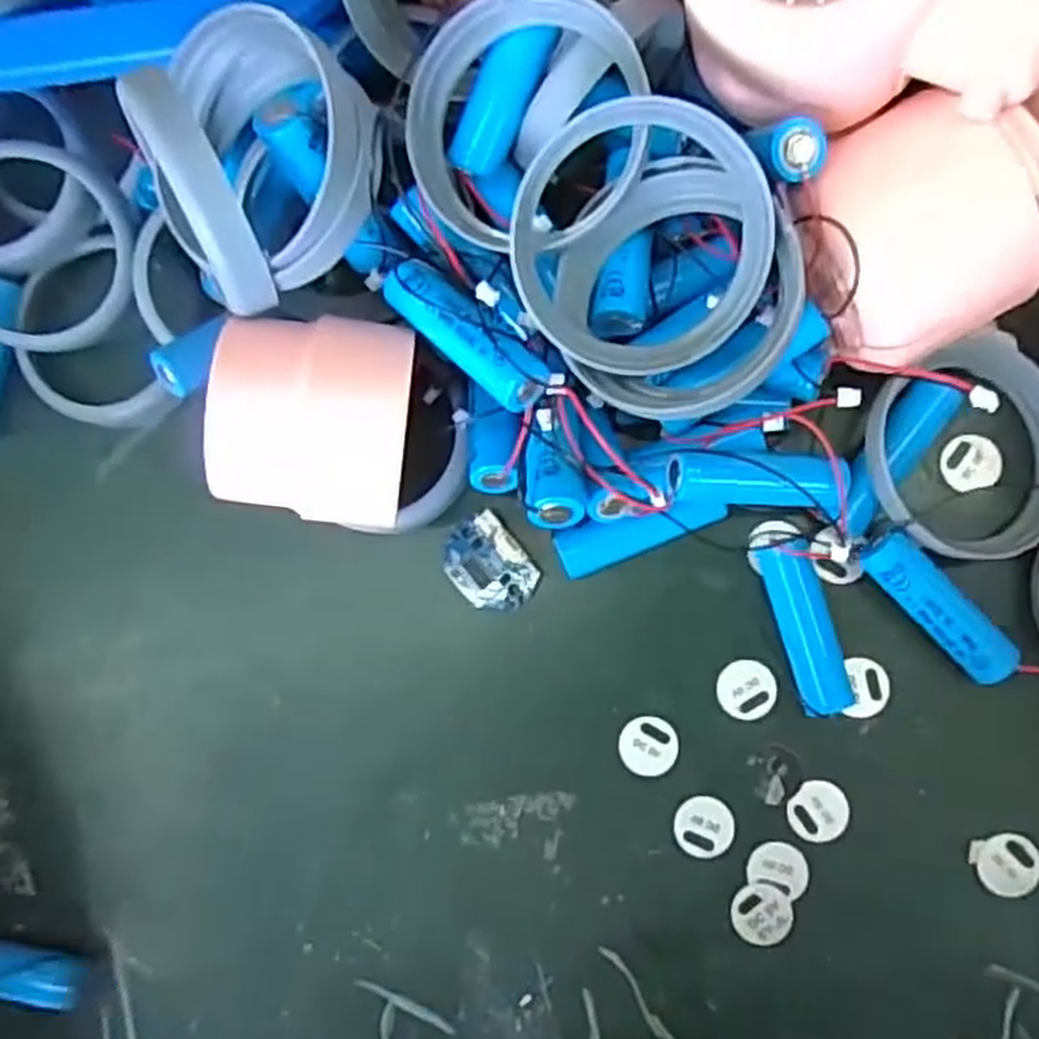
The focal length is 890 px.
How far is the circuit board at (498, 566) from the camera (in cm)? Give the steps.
Edges: (456, 527), (520, 606)
Physical size: about 3.0 cm
Apparent size = sqrt((520 - 456)^2 + (606 - 527)^2) = 102 px
Depth = focal length * physical size / apparent size = 890 * 3.0 / 102 = 26.2 cm
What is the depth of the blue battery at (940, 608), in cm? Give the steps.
Edges: (873, 542), (1009, 677)
Physical size: about 5.2 cm
Apparent size = sqrt((1009 - 873)^2 + (677 - 542)^2) = 192 px
Depth = focal length * physical size / apparent size = 890 * 5.2 / 192 = 24.1 cm
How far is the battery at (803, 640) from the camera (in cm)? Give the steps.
Edges: (778, 546), (834, 714)
Physical size: about 5.0 cm
Apparent size = sqrt((834 - 778)^2 + (714 - 546)^2) = 177 px
Depth = focal length * physical size / apparent size = 890 * 5.0 / 177 = 25.1 cm
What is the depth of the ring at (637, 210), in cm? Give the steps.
Edges: (641, 95), (641, 377)
Physical size: about 6.5 cm
Apparent size = 377 - 95 = 282 px
Depth = focal length * physical size / apparent size = 890 * 6.5 / 282 = 20.5 cm
